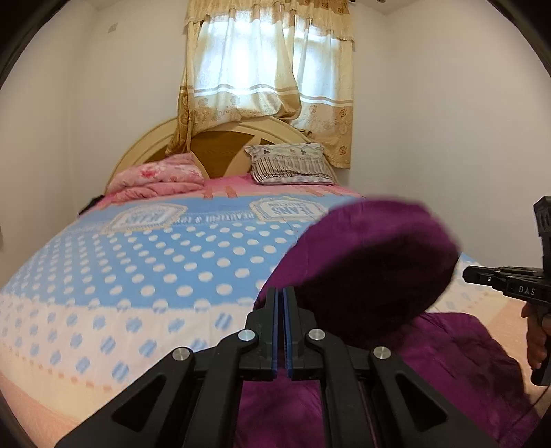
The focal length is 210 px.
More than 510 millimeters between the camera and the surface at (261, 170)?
yes
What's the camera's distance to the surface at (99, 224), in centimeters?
58.9 centimeters
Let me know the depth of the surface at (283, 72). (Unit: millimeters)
1249 millimeters
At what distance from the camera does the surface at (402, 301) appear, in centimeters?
13.2 centimeters
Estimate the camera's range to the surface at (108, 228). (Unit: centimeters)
55.4 centimeters
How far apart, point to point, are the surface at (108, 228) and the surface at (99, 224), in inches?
3.9 inches
